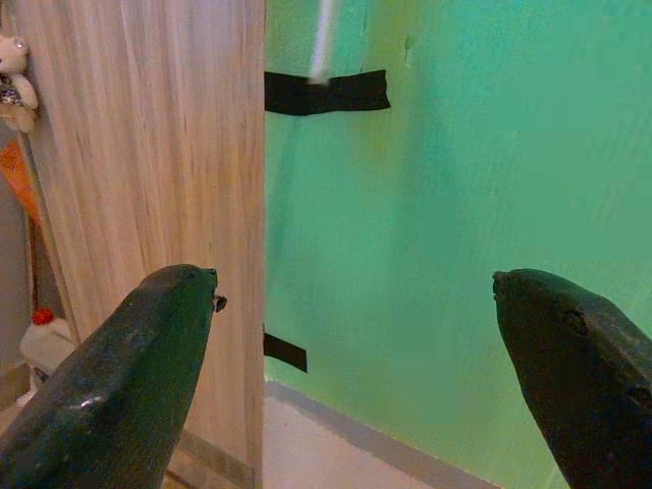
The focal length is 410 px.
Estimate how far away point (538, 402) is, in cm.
8.2
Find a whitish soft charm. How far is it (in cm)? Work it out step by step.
Location: (18, 102)
Edge pixels: (18, 38), (18, 129)
Size in the image = 129 - 38 = 91 px
Real size ≈ 11.8 cm
Depth = focal length · real size / size in the image = 410 · 11.8 / 91 = 53.2 cm
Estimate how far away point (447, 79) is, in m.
0.16
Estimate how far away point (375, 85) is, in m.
0.17
